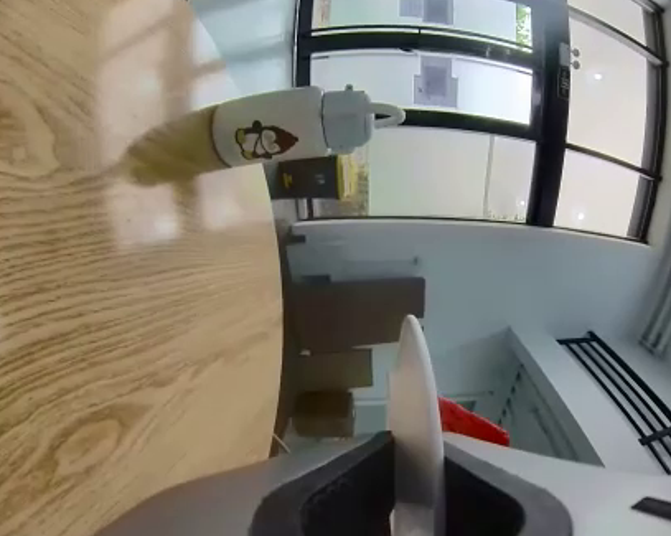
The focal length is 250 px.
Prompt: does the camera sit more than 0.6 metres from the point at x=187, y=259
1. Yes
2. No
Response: 2.

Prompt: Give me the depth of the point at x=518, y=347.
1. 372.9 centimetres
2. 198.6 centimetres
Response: 2.

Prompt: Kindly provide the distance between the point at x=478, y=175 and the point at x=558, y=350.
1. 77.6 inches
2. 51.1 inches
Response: 1.

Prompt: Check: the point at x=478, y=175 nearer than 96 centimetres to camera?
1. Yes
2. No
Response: 2.

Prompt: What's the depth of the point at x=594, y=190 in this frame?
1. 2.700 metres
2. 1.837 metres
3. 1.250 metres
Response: 2.

